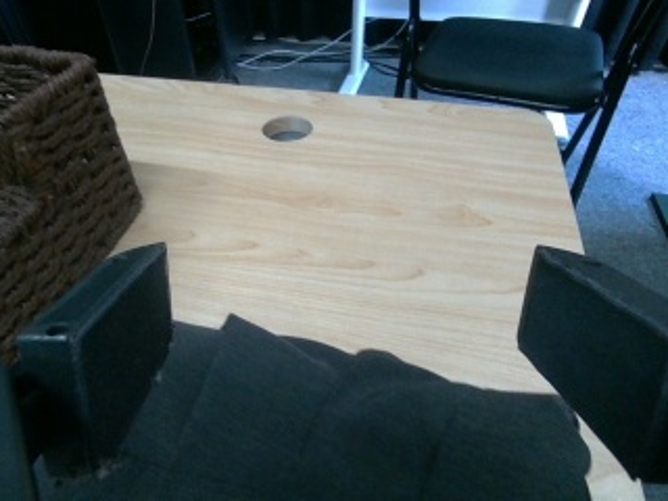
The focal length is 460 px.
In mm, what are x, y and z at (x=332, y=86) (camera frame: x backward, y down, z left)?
(-1865, -673, 7)

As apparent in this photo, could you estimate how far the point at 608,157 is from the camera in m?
1.458

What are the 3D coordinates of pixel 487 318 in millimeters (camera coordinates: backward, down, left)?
(-283, 41, -93)

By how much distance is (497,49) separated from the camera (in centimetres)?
101.1

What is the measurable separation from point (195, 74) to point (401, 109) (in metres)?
1.395

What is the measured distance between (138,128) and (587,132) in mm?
1276

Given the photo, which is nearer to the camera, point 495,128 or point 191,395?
point 191,395

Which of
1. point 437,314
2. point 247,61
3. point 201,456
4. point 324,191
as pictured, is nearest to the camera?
point 201,456

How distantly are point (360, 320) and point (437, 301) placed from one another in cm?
5.2

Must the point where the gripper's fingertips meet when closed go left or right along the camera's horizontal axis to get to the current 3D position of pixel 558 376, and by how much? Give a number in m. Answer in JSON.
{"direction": "right", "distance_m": 0.042}

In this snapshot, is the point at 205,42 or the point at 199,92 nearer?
the point at 199,92

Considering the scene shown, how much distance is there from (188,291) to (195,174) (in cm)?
13.4

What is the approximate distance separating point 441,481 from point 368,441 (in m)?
0.031

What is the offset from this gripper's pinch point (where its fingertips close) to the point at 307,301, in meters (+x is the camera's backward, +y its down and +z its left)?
(-0.178, 0.026, 0.017)

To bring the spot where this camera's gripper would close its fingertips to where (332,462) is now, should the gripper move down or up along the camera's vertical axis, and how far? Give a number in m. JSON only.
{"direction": "down", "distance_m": 0.079}

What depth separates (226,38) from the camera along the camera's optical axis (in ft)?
5.223

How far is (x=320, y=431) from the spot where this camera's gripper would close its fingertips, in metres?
0.104

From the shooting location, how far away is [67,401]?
0.200 ft

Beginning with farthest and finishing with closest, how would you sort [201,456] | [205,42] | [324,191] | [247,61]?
[247,61]
[205,42]
[324,191]
[201,456]

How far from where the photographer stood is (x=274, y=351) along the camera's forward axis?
0.217m

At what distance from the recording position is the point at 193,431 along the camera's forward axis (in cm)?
18.3

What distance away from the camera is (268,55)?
2.075m

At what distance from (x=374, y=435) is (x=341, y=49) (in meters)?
2.105

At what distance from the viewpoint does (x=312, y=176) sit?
0.387m

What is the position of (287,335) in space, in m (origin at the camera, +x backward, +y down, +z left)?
(-0.272, 0.051, 0.029)

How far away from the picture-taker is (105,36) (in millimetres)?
1465

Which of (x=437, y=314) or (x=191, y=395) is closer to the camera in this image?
(x=191, y=395)
